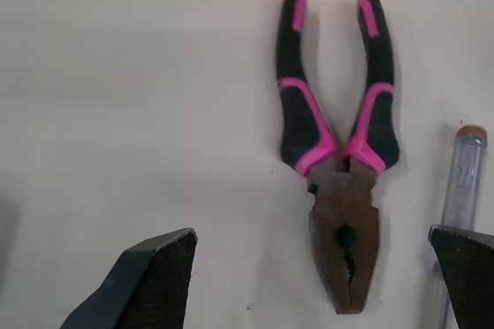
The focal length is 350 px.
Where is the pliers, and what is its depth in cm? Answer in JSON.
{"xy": [342, 179], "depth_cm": 13.1}
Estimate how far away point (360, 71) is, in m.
0.160
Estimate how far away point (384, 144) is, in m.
0.135
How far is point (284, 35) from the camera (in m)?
0.152
